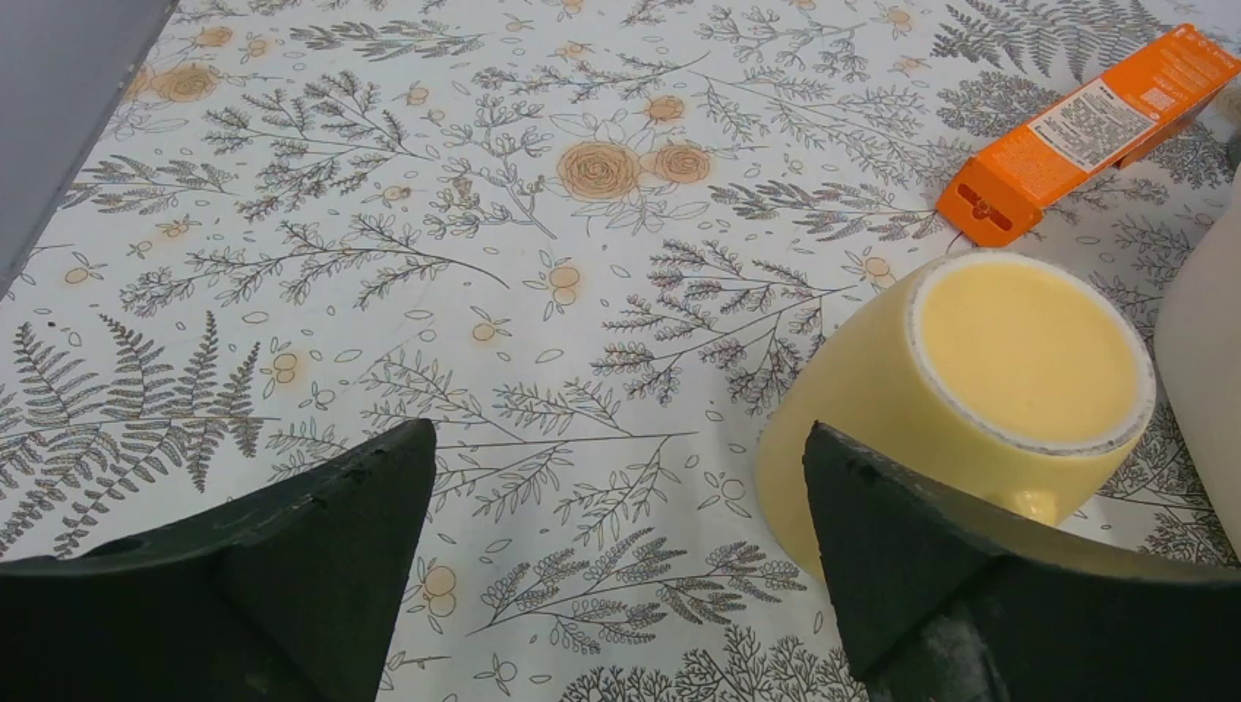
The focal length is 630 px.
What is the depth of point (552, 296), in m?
0.267
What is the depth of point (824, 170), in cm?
30.8
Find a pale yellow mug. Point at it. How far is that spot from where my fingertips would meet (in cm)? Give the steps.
Where the fingertips would meet: pixel (614, 437), depth ≈ 14.9 cm
Pale yellow mug: pixel (984, 373), depth ≈ 13.7 cm
Forward = object depth − fingertip depth = 13.7 − 14.9 = -1.2 cm
Right of the fingertips ≈ 8.1 cm
Down from the fingertips ≈ -1.5 cm
Straight-line distance = √(forward² + right² + down²) = √((-1.2)² + 8.1² + (-1.5)²) = 8.3 cm
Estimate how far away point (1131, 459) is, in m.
0.238
